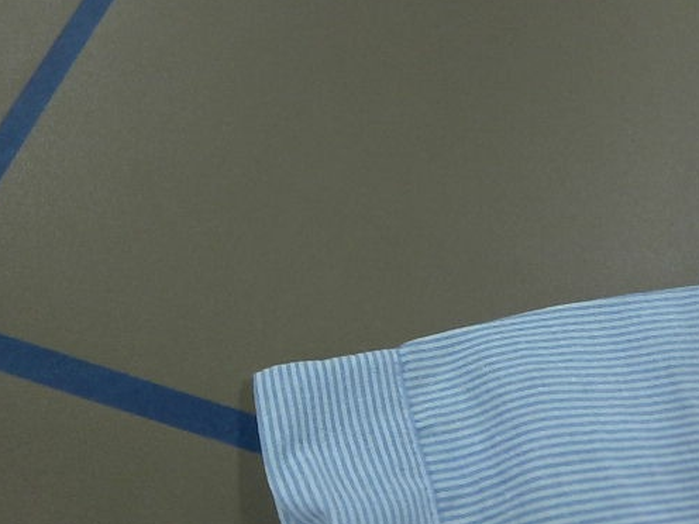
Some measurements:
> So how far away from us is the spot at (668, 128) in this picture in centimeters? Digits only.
25.5
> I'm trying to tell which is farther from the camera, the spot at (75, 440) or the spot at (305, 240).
spot at (305, 240)
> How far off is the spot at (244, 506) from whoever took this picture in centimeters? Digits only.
17.5
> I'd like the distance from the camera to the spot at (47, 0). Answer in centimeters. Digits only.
24.1
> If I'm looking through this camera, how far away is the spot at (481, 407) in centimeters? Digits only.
19.1
